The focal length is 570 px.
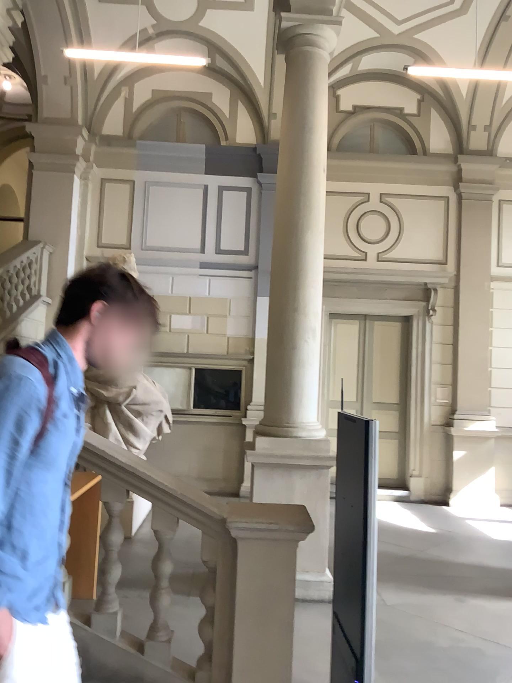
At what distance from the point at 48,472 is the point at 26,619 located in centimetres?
37

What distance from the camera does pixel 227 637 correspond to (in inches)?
112

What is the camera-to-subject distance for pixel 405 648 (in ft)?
13.9

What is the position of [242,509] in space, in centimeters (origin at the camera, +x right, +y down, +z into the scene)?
(-6, 91, 296)

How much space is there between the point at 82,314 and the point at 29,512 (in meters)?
0.49

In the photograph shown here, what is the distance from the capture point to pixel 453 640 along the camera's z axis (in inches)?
171

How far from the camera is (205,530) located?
115 inches

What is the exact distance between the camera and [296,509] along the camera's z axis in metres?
2.97

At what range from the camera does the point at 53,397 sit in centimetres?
136

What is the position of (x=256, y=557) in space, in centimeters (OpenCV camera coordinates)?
(1, 111, 284)

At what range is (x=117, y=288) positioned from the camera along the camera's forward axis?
147cm

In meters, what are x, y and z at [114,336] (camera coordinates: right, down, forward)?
(-0.37, 0.01, 1.48)

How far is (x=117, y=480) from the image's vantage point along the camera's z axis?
2.91 m

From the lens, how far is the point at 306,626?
4312mm
